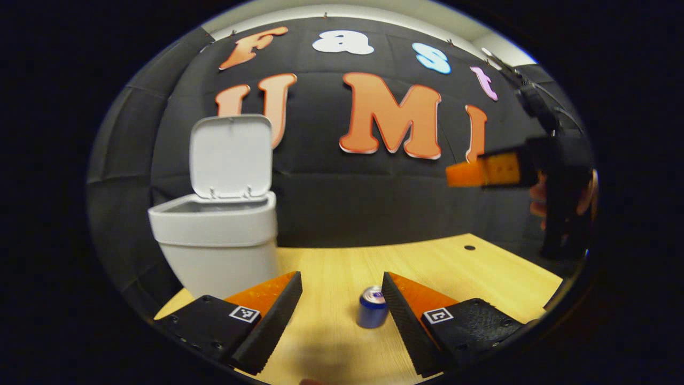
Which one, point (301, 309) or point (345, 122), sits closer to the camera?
point (301, 309)

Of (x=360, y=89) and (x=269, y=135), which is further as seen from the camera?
(x=360, y=89)

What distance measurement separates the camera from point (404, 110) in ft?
1.59

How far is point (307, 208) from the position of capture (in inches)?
22.91

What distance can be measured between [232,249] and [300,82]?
1.882 feet

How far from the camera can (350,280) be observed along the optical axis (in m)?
0.48

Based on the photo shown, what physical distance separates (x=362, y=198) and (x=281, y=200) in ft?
0.92

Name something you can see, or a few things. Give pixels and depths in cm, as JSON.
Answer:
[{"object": "wooden table", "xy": [331, 262], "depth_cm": 58.3}, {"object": "blue pop can", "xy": [372, 306], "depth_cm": 23.6}, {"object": "white bin", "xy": [218, 235], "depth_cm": 19.0}]

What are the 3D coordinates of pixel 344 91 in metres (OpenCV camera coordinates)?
(0.010, -0.386, 0.465)

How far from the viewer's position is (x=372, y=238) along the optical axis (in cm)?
65.0

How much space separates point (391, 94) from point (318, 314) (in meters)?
0.78

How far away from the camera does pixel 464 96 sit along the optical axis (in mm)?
435

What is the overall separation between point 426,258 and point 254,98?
36.35 inches

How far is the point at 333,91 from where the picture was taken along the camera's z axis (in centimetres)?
46.2

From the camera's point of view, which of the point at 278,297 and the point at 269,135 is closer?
the point at 278,297

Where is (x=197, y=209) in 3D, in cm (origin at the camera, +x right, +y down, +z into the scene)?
(-35.3, 4.0, 31.1)

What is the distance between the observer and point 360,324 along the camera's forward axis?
275 millimetres

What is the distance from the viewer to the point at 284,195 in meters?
0.56
